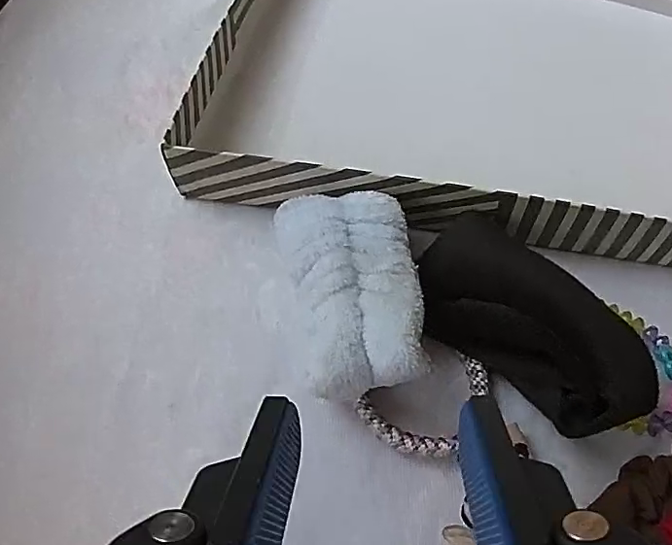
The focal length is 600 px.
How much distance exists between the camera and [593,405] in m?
0.178

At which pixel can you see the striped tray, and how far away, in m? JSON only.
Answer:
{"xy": [576, 231], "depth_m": 0.240}

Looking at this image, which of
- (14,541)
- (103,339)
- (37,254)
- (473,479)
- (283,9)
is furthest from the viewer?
(283,9)

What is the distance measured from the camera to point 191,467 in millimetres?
216

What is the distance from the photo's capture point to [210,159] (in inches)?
9.85

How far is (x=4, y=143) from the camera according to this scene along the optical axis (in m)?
0.306

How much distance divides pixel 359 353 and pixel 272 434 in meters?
0.091

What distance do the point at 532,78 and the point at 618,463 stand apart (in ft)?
0.711

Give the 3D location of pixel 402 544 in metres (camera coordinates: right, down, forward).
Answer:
(0.022, 0.098, 0.199)

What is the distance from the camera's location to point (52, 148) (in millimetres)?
301

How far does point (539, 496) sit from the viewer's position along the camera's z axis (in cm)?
8.6

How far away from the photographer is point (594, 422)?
0.582 feet

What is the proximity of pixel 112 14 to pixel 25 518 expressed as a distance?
0.316 m

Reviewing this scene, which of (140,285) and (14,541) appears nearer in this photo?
(14,541)

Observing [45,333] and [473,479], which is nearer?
[473,479]

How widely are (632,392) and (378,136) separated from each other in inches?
6.98

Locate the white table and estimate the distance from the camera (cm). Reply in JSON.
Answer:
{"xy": [12, 289], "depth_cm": 25.7}

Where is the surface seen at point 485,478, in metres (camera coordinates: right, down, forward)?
(0.025, 0.035, 0.094)

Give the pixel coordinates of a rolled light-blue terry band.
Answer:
(357, 299)

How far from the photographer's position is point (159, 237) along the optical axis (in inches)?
10.59
